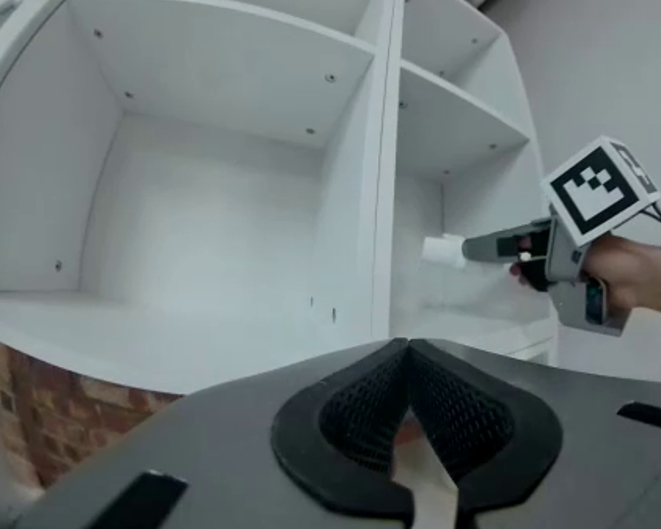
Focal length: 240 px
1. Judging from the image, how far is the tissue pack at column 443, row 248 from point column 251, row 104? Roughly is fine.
34 centimetres
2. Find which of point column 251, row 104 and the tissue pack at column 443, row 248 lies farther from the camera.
point column 251, row 104
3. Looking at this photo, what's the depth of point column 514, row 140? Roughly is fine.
27 centimetres
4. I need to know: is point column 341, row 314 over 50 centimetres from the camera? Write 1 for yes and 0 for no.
0
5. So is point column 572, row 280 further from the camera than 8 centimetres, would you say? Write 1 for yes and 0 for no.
1
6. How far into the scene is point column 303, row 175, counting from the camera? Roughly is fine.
41 centimetres
